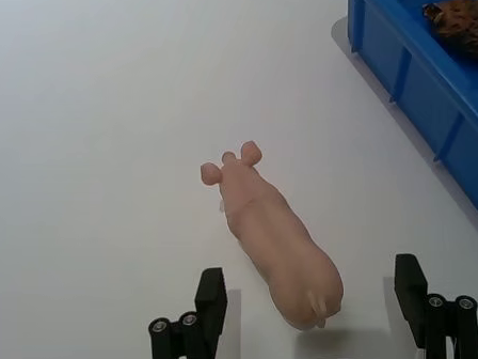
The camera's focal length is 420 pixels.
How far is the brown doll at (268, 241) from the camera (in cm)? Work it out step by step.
True size ≈ 2.6 cm
Endpoints: (247, 254), (301, 222)
Size in pixels = sqrt((301 - 247)^2 + (254 - 222)^2) = 63 px
Depth = focal length * true size / size in pixels = 420 * 2.6 / 63 = 17.3 cm
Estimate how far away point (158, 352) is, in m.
0.148
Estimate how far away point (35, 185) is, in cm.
24.6
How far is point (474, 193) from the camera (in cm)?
21.9
